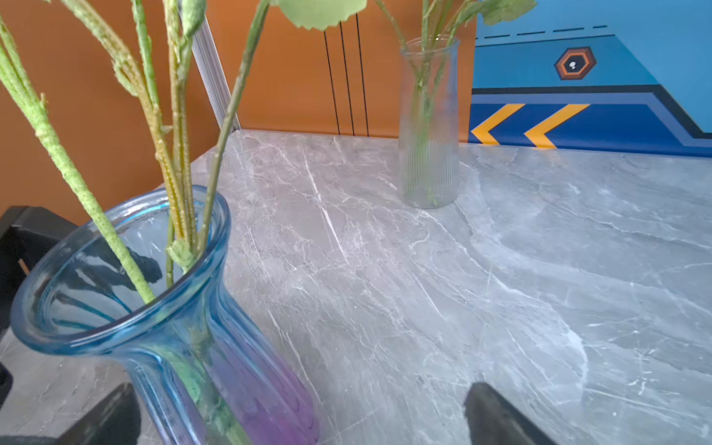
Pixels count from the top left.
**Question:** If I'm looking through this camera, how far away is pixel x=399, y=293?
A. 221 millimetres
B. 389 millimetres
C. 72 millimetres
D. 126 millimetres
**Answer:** B

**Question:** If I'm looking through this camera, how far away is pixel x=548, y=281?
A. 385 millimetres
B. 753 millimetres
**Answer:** A

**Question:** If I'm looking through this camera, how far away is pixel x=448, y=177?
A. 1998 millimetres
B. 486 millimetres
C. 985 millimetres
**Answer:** B

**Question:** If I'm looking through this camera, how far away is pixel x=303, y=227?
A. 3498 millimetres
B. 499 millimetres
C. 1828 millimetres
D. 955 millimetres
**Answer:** B

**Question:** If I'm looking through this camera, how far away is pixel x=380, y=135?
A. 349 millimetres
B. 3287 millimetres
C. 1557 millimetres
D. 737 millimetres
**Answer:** D

